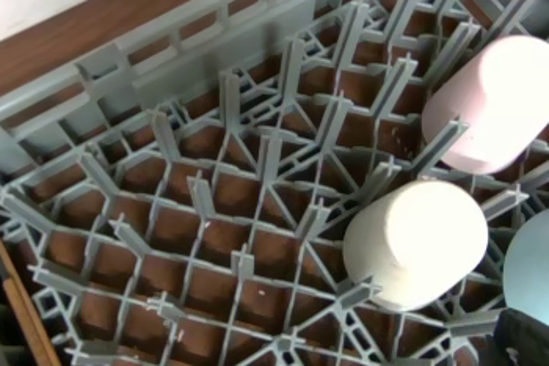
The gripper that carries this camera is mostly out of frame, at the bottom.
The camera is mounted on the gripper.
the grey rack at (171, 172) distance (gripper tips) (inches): 12.2
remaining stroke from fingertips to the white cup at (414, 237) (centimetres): 16.8
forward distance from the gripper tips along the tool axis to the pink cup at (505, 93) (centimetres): 23.1
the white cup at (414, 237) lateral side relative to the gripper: right
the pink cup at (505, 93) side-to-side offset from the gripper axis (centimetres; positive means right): 16.9
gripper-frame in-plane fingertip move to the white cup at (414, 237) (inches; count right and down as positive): 4.0, 3.0
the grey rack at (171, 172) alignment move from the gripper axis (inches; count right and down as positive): -1.8, 3.7
